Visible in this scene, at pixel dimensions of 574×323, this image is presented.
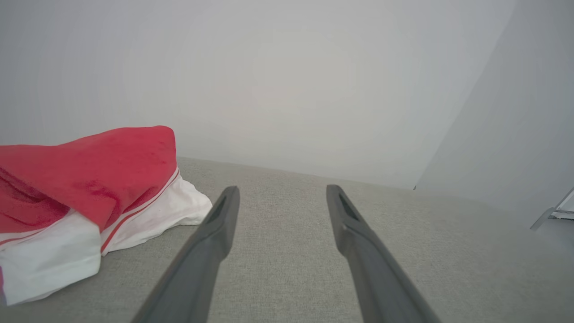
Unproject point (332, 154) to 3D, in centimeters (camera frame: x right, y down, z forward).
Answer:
(14.0, -0.3, 65.4)

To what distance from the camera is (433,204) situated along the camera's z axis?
15.30 inches

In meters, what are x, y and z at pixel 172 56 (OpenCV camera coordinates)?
(-0.255, -0.224, 0.489)

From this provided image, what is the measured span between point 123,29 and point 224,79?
22.7 cm

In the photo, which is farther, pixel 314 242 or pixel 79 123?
pixel 79 123

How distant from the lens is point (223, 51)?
500 mm

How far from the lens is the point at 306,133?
0.62 metres

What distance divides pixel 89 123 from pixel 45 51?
17.3 cm

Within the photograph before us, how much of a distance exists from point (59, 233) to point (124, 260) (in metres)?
0.06

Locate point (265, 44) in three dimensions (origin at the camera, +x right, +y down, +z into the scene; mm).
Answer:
(-47, -255, 503)

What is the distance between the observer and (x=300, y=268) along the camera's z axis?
0.794ft

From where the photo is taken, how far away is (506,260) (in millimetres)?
301

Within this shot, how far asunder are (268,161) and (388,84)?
0.39m

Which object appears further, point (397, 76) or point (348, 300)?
point (397, 76)

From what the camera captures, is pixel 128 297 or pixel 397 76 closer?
pixel 128 297

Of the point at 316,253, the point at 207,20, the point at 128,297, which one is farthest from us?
the point at 207,20

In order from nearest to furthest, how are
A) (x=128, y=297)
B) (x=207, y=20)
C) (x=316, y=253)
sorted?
(x=128, y=297) → (x=316, y=253) → (x=207, y=20)

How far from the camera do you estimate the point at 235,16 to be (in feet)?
1.52

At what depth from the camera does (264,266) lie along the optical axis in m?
0.24

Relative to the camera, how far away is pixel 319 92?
57.3cm

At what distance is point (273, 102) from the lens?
574 millimetres

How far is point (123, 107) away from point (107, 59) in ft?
0.36

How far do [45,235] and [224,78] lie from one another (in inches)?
17.40
